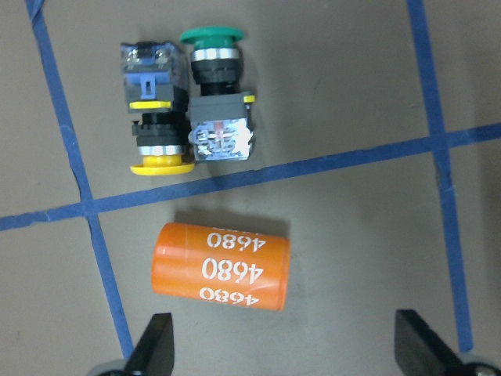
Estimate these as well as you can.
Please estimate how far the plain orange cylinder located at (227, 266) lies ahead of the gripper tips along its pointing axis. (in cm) 5.1 centimetres
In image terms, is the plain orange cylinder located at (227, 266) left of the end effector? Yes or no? yes
